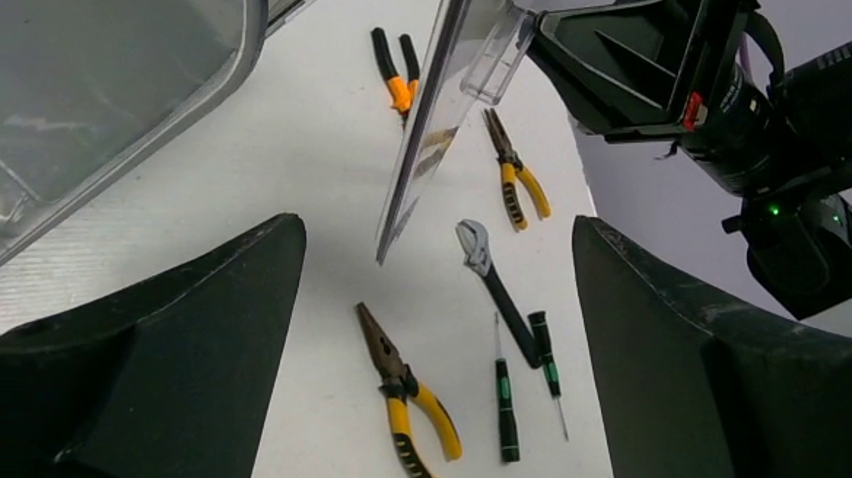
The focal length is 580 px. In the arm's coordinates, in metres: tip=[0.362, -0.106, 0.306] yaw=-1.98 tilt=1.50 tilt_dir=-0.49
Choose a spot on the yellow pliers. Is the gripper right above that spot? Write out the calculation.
Yellow pliers: at (400, 385)
Where the gripper would land: (52, 382)
Error right in the picture ≈ 0.247 m
Error up in the picture ≈ 0.038 m
Picture right, in the arm's axes = (cos(yaw), sin(yaw)) = (cos(-1.98), sin(-1.98)) = (-0.398, -0.917)
Picture up, in the arm's axes = (-sin(yaw), cos(yaw)) = (0.917, -0.398)
Move = error right * picture right + error up * picture up = 0.247 * (-0.398, -0.917) + 0.038 * (0.917, -0.398) = (-0.063, -0.242) m
Goal = tip + move = (0.362, -0.106) + (-0.063, -0.242) = (0.299, -0.348) m
Length of the move = sqrt((-0.063)^2 + (-0.242)^2) = 0.250 m
Lined up (within 0.02 m)? 0.250 >= 0.02, so no
